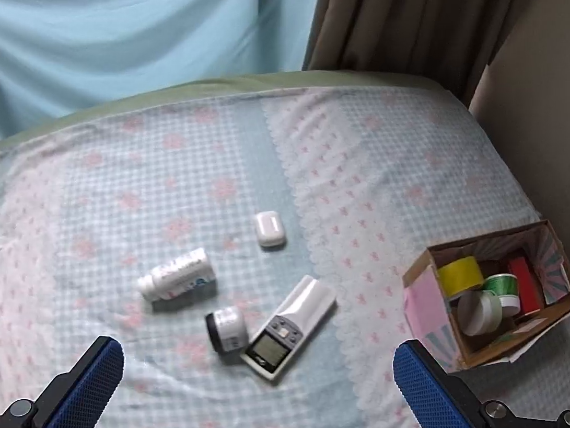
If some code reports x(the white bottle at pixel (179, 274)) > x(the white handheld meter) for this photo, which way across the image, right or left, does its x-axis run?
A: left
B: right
A
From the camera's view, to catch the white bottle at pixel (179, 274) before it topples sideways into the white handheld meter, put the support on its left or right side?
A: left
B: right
B
